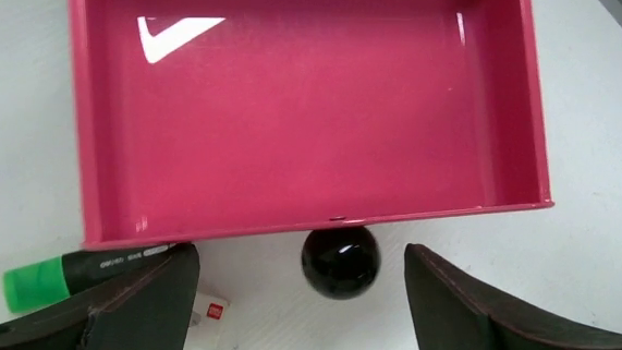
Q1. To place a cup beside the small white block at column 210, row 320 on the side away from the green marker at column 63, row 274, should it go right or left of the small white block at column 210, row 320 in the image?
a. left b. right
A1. b.

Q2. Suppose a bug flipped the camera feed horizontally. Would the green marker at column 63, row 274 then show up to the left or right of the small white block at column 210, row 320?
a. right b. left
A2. a.

